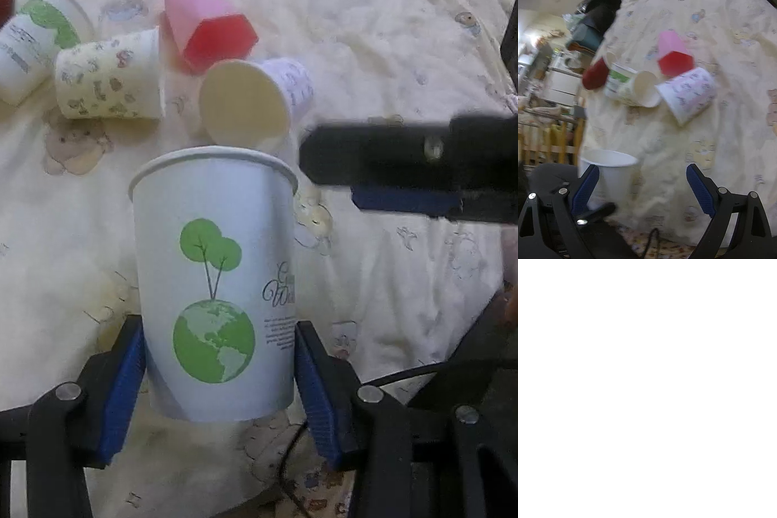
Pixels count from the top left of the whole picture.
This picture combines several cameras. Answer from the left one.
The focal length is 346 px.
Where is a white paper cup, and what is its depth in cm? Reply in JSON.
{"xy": [217, 273], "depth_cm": 9.8}
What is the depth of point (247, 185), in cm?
10.2
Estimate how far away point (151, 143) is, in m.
0.234
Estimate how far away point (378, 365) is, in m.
0.222
